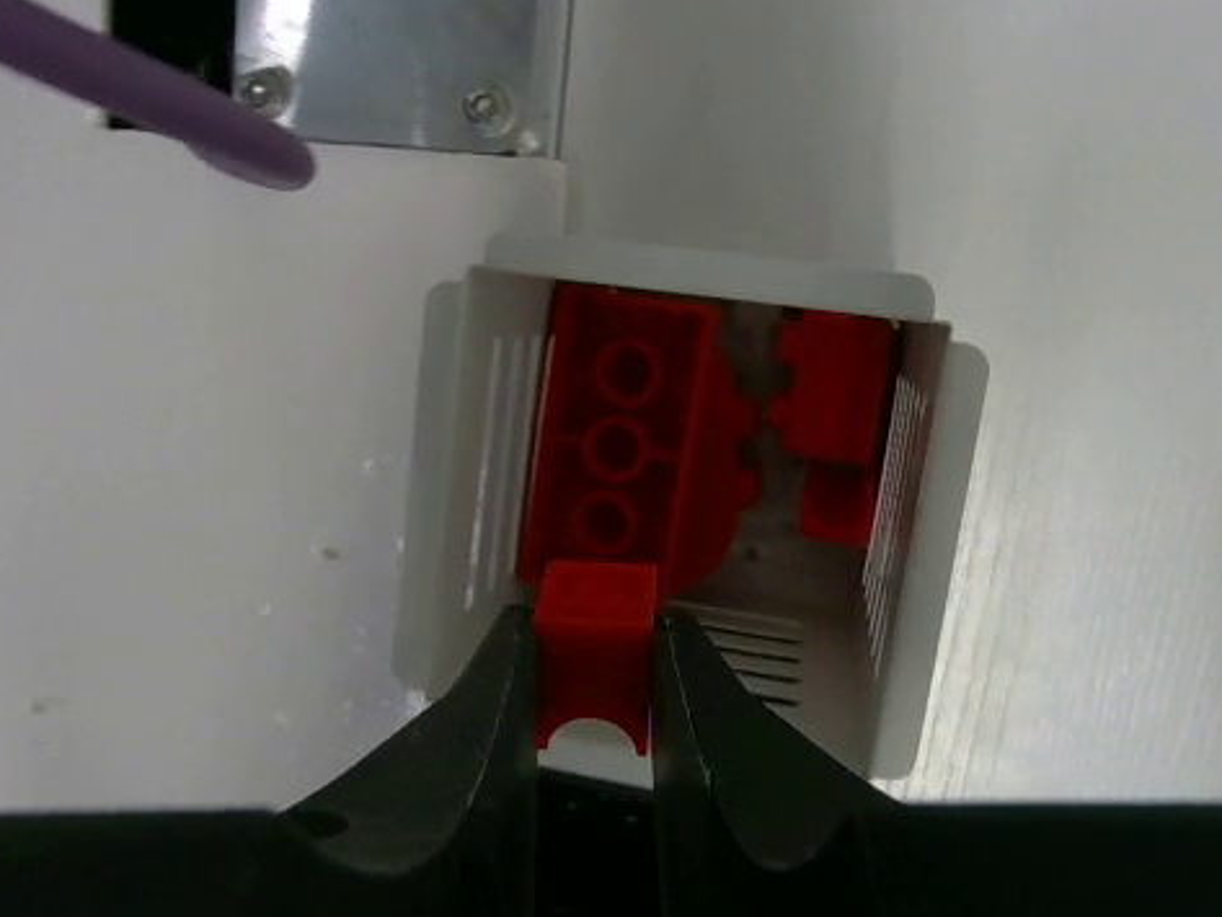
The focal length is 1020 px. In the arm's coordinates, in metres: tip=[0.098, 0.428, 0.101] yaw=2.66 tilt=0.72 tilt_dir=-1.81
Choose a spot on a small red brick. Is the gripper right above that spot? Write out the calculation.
Small red brick: at (598, 621)
Going straight down, the gripper lands at: (596, 630)
Error right in the image ≈ 0.002 m
Error up in the image ≈ 0.005 m
Image right, in the arm's axes = (cos(yaw), sin(yaw)) = (cos(2.66), sin(2.66)) = (-0.886, 0.463)
Image up, in the arm's axes = (-sin(yaw), cos(yaw)) = (-0.463, -0.886)
Move = error right × image right + error up × image up = 0.002 × (-0.886, 0.463) + 0.005 × (-0.463, -0.886) = (-0.004, -0.004) m
New position = tip + move = (0.098, 0.428) + (-0.004, -0.004) = (0.094, 0.424) m
Length of the move = √((-0.004)² + (-0.004)²) = 0.006 m
Lined up (within 0.02 m)? 0.006 < 0.02, so yes
